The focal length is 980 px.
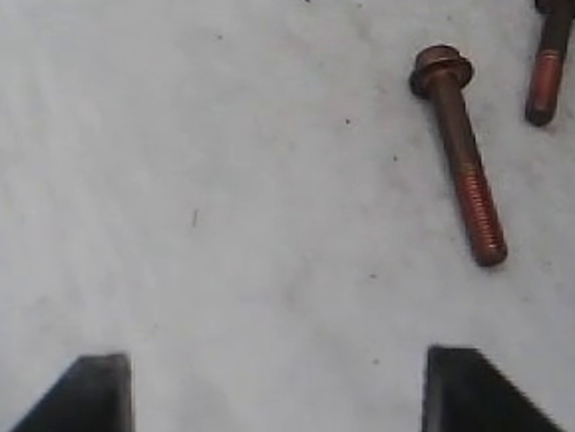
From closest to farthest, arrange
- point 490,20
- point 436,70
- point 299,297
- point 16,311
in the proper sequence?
point 16,311
point 299,297
point 436,70
point 490,20

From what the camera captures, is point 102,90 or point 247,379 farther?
point 102,90

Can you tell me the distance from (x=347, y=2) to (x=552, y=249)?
0.343 ft

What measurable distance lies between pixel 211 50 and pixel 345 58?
4.5 cm

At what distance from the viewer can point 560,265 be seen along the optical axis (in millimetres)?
286

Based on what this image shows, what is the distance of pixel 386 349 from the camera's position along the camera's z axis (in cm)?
24.7

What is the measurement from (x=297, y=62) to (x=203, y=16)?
0.104 feet

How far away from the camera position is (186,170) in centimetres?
25.7

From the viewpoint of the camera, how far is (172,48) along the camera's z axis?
28.1 centimetres

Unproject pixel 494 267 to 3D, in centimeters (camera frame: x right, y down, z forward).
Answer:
(5.8, 1.4, 27.6)

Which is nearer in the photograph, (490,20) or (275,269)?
(275,269)

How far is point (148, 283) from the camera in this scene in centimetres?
23.2

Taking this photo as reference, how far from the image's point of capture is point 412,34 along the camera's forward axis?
32.6 cm

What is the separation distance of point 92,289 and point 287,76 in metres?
0.10

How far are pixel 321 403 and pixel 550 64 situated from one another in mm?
156

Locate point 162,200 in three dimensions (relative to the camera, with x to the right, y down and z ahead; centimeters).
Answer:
(-3.2, -0.4, 24.8)

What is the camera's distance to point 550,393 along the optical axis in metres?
0.26

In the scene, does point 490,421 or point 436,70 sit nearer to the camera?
point 490,421

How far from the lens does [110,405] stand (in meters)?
0.10

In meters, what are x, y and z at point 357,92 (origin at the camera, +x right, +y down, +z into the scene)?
(0.021, -0.038, 0.299)

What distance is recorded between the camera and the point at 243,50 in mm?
292

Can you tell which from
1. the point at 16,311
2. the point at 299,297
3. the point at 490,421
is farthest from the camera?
the point at 299,297

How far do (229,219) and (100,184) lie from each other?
0.03 m
